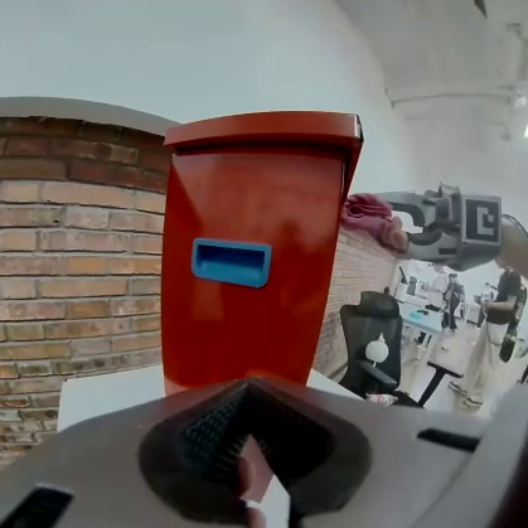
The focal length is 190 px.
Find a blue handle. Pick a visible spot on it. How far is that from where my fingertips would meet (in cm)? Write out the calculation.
Where the fingertips would meet: pixel (260, 371), depth ≈ 11.0 cm
Blue handle: pixel (231, 260), depth ≈ 17.3 cm
Forward = object depth - fingertip depth = 17.3 - 11.0 = 6.3 cm
Right of the fingertips ≈ -2.3 cm
Down from the fingertips ≈ -7.5 cm
Straight-line distance = √(forward² + right² + down²) = √(6.3² + (-2.3)² + (-7.5)²) = 10.1 cm
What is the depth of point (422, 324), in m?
1.50
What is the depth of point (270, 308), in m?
0.16
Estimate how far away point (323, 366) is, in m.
1.52
